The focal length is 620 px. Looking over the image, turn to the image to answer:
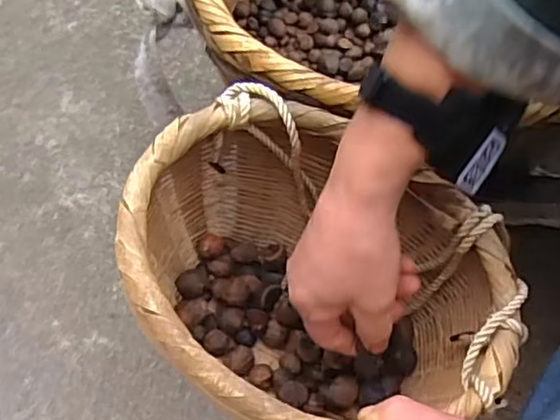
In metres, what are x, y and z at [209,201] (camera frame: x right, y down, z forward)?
(-0.056, -0.006, 0.500)

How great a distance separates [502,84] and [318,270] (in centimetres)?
14.0

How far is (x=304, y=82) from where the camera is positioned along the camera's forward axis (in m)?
0.422

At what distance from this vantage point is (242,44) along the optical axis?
42.9 centimetres

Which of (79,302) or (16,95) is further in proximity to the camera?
(16,95)

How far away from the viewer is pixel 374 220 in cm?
34.1

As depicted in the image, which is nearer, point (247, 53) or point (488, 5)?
point (488, 5)

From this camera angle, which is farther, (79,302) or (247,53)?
(79,302)

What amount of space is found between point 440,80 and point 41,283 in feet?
1.838

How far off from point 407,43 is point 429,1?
26mm

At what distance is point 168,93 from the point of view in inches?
19.88

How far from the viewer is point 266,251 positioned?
514 mm

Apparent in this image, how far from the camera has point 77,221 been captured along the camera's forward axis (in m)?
0.748

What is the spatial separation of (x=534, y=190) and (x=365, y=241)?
440 millimetres

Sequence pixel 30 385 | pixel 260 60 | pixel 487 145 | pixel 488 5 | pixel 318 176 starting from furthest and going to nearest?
pixel 30 385 → pixel 318 176 → pixel 260 60 → pixel 487 145 → pixel 488 5

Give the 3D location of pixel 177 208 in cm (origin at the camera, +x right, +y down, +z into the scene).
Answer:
(-7.6, -0.1, 46.3)

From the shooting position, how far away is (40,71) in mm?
821

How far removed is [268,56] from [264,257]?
0.543ft

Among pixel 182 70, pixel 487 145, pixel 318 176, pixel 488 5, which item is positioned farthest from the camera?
pixel 182 70

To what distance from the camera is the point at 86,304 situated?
0.717 m

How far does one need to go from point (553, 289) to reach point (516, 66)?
464 mm

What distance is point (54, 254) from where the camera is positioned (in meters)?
0.727

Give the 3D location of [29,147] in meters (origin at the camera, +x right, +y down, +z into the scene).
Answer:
(-0.309, -0.077, 0.778)
